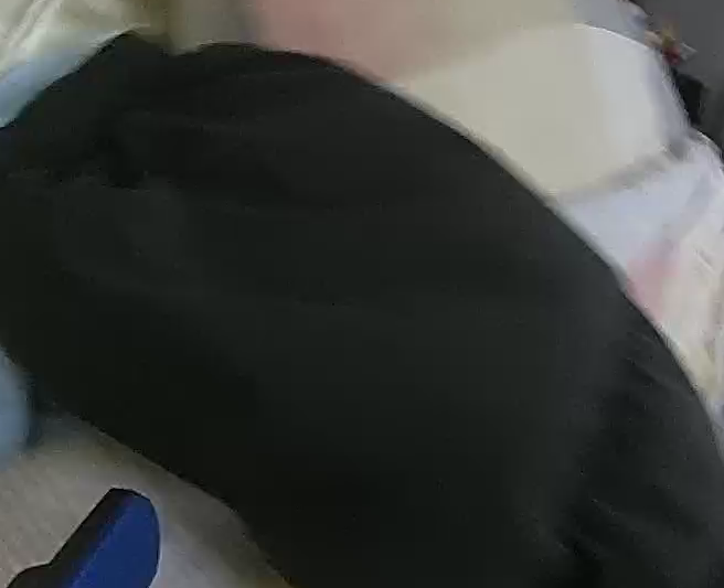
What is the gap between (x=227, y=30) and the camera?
0.218m

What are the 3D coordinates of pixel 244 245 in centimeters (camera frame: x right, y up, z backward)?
(-2.4, 1.0, -13.6)

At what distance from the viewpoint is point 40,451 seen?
134mm

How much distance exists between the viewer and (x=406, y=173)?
0.153 metres

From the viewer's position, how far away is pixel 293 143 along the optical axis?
14.7cm

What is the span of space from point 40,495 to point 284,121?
0.321ft

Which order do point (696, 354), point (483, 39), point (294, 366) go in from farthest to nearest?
point (696, 354) → point (483, 39) → point (294, 366)

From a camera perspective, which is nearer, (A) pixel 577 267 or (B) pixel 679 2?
(A) pixel 577 267

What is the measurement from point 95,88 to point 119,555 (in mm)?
111

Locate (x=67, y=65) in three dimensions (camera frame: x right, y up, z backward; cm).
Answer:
(-9.9, 7.5, -20.2)

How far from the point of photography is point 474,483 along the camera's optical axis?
13.2cm

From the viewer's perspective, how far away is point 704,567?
0.473ft

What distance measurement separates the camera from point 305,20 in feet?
0.722

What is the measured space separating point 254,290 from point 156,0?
171mm

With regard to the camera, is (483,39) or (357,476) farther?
(483,39)

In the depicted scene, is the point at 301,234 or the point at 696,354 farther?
the point at 696,354

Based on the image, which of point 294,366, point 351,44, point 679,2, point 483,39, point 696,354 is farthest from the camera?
point 679,2

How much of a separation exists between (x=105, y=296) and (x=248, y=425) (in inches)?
1.50

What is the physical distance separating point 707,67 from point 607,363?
1.243m

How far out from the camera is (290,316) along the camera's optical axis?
0.432 ft

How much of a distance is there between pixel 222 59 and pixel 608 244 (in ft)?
0.676

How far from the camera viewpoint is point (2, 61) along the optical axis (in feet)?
0.612

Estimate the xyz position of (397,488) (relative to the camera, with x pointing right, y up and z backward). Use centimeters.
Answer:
(0.7, -3.9, -13.2)
